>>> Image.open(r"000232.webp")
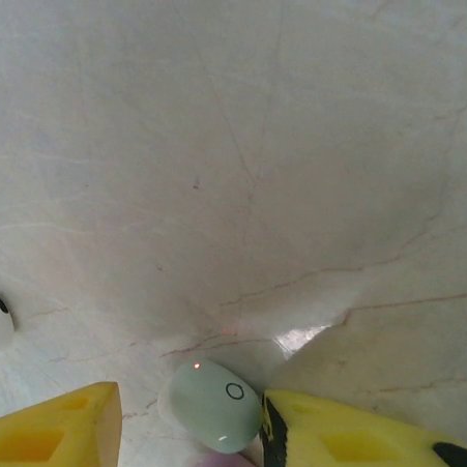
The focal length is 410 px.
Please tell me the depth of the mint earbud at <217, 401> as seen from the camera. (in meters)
Approx. 0.085 meters
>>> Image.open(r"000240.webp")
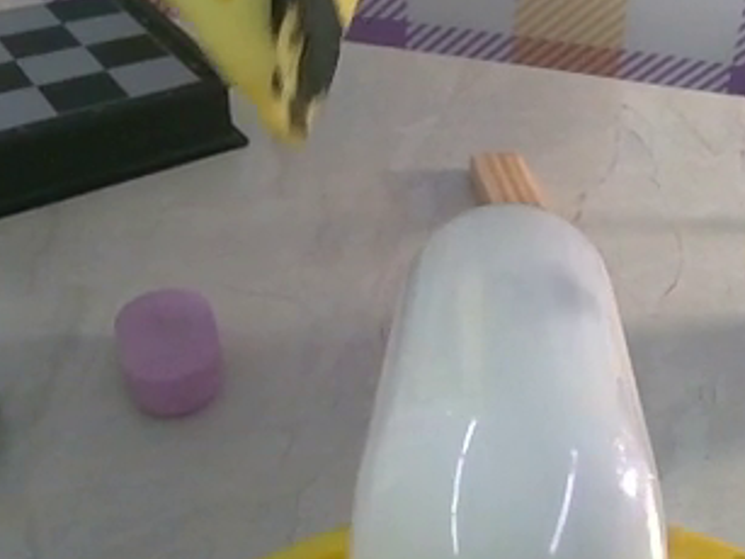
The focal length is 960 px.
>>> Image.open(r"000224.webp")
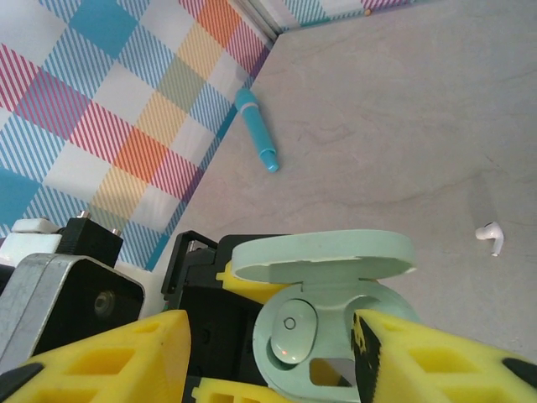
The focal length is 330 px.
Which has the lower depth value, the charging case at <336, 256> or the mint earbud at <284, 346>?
The charging case
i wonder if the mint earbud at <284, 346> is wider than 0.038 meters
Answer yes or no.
No
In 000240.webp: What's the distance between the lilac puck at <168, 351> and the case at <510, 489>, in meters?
Approx. 0.359 meters
